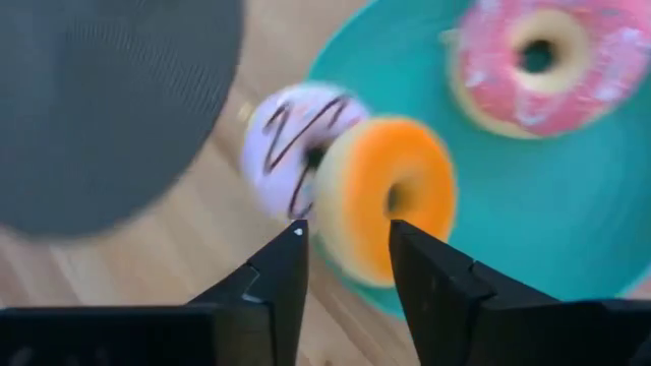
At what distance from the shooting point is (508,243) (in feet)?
0.601

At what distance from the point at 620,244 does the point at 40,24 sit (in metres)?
0.465

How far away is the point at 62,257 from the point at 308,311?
22.4 cm

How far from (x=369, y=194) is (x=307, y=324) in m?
0.126

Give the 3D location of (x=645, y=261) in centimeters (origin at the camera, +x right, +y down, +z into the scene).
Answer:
(15.3, 3.9, 15.6)

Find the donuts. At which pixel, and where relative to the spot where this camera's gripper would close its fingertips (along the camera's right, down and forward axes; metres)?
(350, 178), offset (0.000, -0.019, 0.022)

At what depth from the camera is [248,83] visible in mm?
239

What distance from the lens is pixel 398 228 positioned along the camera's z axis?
10.0cm

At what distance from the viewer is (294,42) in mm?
231

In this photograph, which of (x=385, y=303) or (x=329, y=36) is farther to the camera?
(x=329, y=36)

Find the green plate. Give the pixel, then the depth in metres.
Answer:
(570, 193), 0.174 metres

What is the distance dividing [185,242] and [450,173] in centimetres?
19.4

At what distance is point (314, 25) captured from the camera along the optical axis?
227mm

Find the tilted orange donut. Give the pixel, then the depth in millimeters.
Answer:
[387,198], 144 millimeters

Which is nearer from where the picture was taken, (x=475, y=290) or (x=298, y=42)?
(x=475, y=290)

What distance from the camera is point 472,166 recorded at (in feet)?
0.627

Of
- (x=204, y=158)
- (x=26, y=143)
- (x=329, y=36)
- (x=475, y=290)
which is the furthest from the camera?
(x=26, y=143)

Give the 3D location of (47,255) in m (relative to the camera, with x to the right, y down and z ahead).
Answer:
(-0.242, 0.065, 0.286)

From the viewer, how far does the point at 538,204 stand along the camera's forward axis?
0.589 feet

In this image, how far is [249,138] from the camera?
0.537ft
